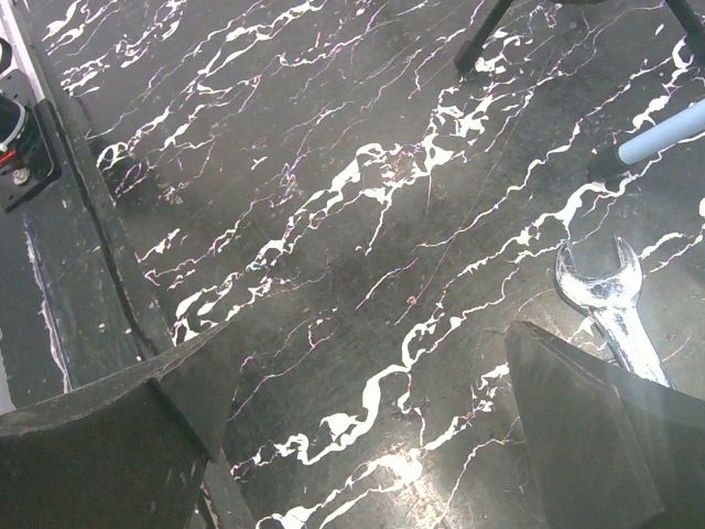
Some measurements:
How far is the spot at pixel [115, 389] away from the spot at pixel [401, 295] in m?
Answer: 0.236
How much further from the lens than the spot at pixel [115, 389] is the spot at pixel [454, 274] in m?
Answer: 0.214
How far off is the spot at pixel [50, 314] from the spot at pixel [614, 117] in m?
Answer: 0.472
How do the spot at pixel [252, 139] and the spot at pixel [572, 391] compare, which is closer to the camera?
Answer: spot at pixel [572, 391]
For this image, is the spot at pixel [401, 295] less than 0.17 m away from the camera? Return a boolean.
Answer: false
